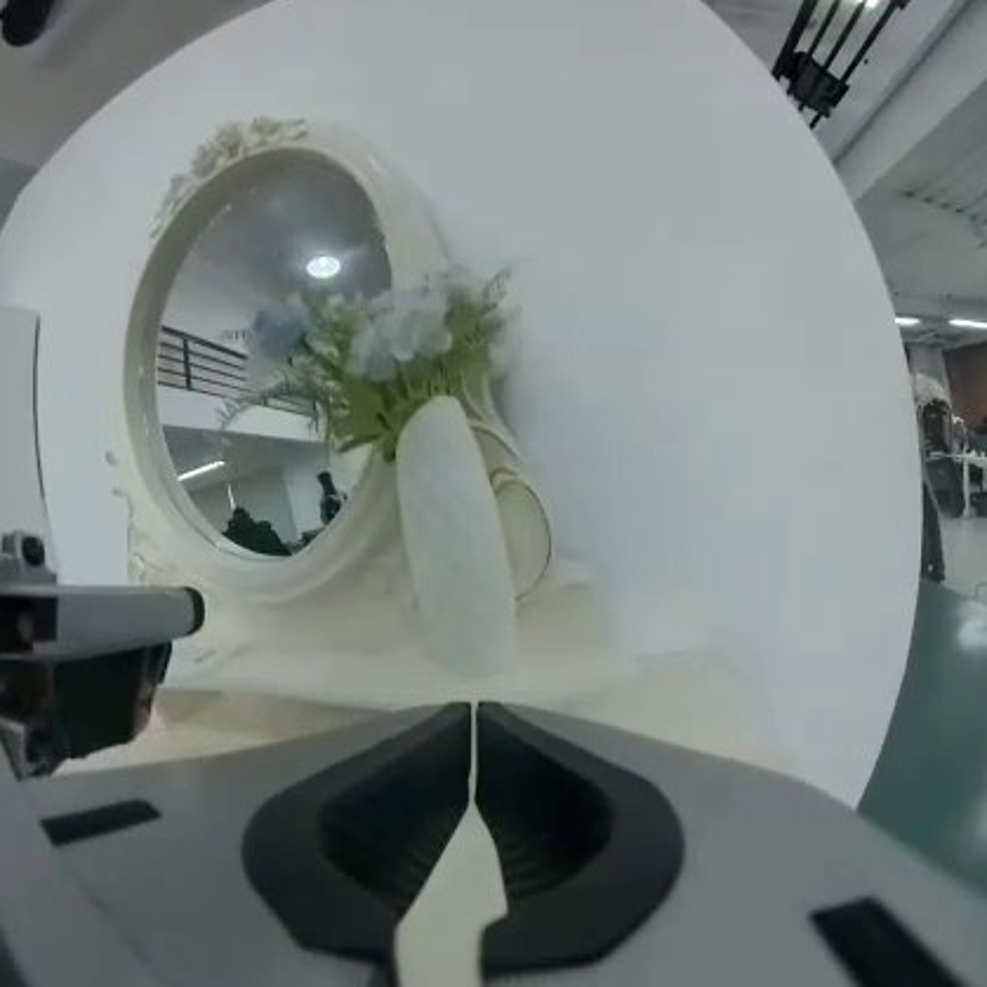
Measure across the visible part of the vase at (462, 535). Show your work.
True size ~ 6.4 cm
Endpoints: (407, 548), (499, 528)
Size in pixels = sqrt((499 - 407)**2 + (548 - 528)**2) = 94 px
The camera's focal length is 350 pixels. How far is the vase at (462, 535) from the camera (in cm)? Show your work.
Depth = focal length * true size / size in pixels = 350 * 6.4 / 94 = 23.8 cm
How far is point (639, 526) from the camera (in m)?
0.338
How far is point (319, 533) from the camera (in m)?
0.394
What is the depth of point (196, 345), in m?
0.418
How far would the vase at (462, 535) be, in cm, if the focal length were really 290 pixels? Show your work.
Depth = focal length * true size / size in pixels = 290 * 6.4 / 94 = 19.7 cm
